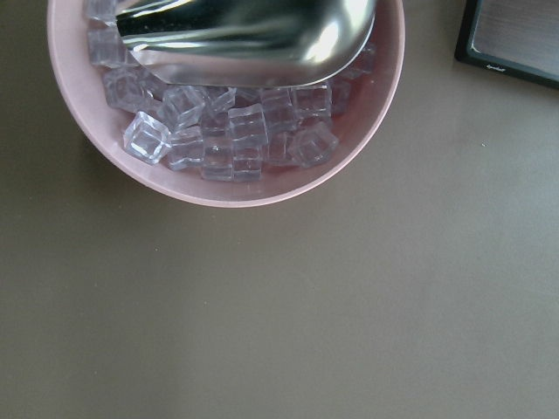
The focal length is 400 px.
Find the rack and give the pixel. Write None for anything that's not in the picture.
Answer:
None
